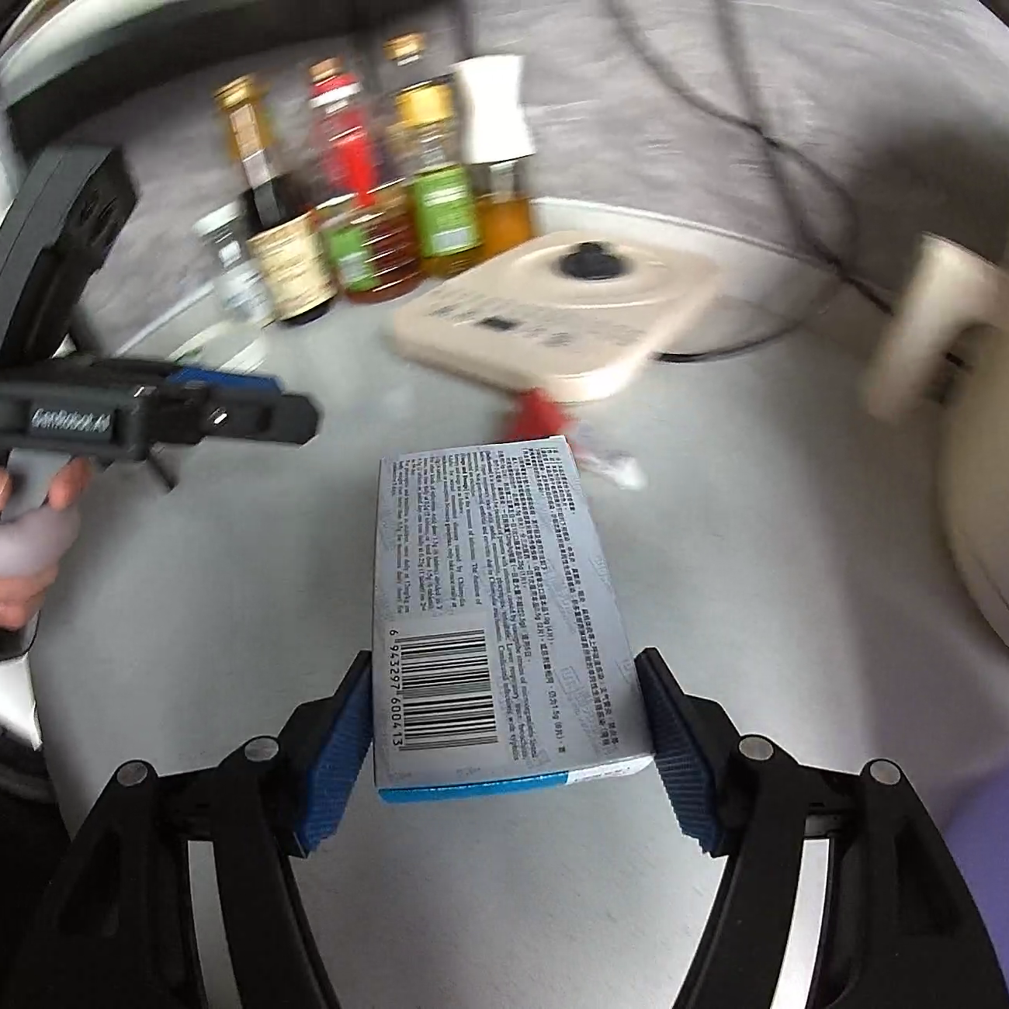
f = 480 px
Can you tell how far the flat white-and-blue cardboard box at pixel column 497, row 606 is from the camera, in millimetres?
118 millimetres.
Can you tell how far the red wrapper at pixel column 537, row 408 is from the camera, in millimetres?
217 millimetres.
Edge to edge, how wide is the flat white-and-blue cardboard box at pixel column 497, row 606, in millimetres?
62 millimetres.
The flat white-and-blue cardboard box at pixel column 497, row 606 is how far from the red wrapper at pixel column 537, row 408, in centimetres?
12.6 centimetres.
